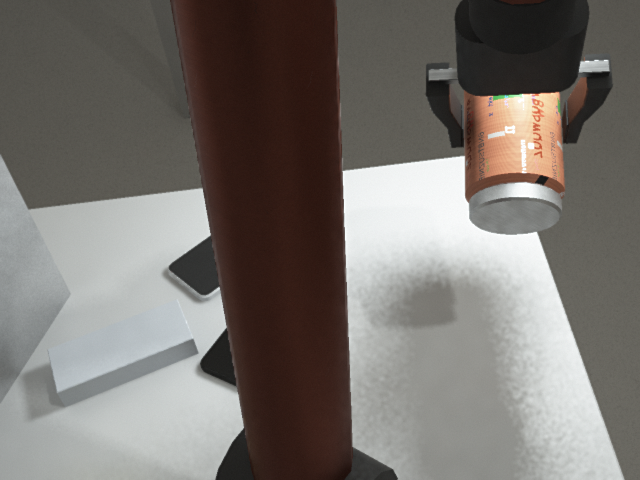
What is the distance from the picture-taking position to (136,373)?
0.75m

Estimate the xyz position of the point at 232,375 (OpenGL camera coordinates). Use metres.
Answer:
(-0.080, -0.124, -0.732)

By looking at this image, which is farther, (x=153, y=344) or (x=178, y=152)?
(x=178, y=152)

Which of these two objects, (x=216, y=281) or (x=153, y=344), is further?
(x=216, y=281)

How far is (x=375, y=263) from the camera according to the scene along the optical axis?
822mm

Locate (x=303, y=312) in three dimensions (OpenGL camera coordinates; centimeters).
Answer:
(-0.8, -3.5, -38.3)

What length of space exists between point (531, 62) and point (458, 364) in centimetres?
31.1

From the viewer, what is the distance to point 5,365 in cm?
75.1

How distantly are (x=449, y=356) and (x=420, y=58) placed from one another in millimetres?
1870

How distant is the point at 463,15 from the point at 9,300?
19.44 inches

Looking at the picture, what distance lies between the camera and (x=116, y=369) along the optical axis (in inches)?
28.85

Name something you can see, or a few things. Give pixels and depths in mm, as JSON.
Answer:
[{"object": "box", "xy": [121, 353], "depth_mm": 744}]

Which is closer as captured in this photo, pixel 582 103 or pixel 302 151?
pixel 302 151

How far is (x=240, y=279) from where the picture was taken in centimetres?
37.4

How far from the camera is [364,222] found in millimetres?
868

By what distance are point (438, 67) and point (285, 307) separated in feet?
0.87

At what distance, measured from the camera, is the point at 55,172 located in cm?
226.7

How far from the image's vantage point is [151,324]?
76.6 centimetres
